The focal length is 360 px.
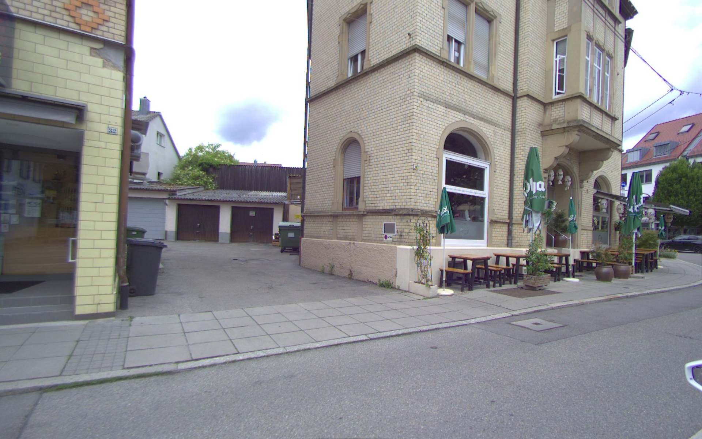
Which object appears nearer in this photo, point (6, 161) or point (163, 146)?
point (6, 161)

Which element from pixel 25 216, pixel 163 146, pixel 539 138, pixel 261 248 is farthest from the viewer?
pixel 163 146

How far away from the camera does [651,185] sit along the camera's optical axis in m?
38.5

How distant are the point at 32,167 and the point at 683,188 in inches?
1902

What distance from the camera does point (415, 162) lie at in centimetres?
870

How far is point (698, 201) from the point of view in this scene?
3478 cm

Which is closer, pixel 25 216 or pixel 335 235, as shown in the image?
pixel 25 216

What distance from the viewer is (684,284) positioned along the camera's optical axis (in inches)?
412

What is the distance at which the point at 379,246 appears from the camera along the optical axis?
30.0ft

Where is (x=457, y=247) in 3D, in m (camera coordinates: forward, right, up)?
(9.62, 2.79, -0.64)

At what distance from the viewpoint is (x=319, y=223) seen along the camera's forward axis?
1154 centimetres

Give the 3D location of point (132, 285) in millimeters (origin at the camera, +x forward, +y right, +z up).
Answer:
(6717, -4128, -1145)

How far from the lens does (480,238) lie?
34.5 feet

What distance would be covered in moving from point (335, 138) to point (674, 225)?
50.6 m

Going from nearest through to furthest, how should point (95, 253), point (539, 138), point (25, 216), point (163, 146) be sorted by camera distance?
point (95, 253) < point (25, 216) < point (539, 138) < point (163, 146)

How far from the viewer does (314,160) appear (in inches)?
467

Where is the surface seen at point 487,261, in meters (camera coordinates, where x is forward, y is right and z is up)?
(10.38, 3.87, -1.07)

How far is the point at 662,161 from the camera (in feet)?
142

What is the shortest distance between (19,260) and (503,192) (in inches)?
463

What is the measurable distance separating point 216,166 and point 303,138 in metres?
18.2

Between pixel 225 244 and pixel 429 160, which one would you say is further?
pixel 225 244

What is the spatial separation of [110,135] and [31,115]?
2.88 feet

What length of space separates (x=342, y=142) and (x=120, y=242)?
21.9 feet
